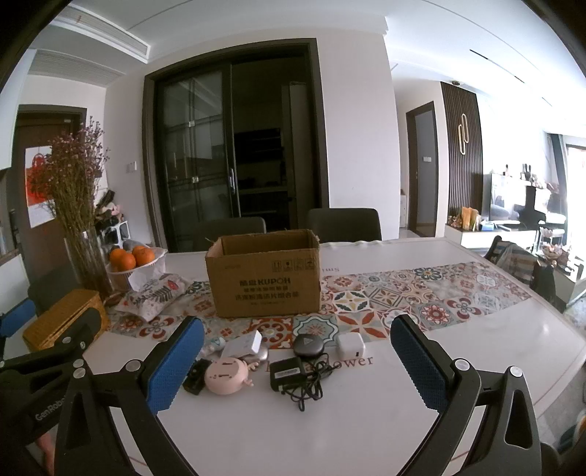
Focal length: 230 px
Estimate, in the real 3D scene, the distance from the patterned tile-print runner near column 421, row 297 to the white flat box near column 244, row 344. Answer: 429 mm
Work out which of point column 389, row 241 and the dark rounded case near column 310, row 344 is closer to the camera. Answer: The dark rounded case near column 310, row 344
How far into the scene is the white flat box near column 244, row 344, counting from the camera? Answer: 350 mm
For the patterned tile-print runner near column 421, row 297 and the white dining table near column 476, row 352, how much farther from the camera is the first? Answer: 205 mm
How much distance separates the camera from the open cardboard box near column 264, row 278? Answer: 448 mm
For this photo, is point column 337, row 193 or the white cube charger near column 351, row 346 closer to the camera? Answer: The white cube charger near column 351, row 346
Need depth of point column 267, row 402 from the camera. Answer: 275 mm
